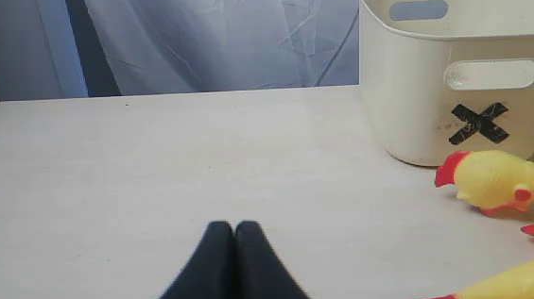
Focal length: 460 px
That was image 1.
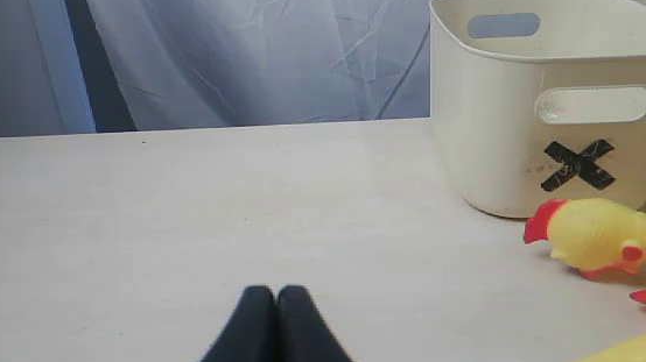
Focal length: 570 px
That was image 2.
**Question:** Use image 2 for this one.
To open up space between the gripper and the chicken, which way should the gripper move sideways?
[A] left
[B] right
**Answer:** A

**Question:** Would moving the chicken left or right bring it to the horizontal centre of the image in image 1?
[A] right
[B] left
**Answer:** B

